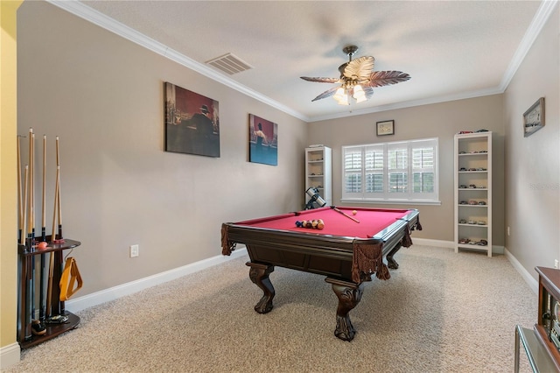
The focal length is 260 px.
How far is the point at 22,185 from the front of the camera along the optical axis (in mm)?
1831

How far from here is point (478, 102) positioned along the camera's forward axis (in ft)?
13.5

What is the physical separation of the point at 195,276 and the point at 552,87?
3.88 m

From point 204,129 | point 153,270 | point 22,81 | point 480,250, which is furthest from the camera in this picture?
point 480,250

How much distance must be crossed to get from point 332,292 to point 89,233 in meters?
2.29

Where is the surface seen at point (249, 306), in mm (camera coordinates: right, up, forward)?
(-265, -1048, 2246)

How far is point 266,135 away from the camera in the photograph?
14.6 ft

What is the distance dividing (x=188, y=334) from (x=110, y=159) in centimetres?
170

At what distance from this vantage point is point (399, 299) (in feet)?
7.75

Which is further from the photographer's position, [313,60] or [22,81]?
[313,60]

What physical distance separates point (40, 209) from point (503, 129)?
5740mm

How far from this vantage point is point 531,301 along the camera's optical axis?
2.30 m

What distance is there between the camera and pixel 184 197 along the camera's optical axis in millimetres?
3086

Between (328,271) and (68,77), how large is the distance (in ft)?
8.62

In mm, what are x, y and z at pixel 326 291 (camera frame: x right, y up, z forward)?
(466, -1042, 2551)

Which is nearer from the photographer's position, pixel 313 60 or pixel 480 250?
pixel 313 60

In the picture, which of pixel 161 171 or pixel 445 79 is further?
pixel 445 79

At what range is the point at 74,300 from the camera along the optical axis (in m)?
2.14

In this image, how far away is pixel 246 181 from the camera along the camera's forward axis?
13.3 feet

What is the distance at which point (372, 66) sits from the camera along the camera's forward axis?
2.37 metres

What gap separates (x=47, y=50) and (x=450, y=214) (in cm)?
547

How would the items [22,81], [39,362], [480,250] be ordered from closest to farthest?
1. [39,362]
2. [22,81]
3. [480,250]

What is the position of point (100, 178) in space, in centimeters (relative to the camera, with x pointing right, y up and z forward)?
(-163, 8, 232)
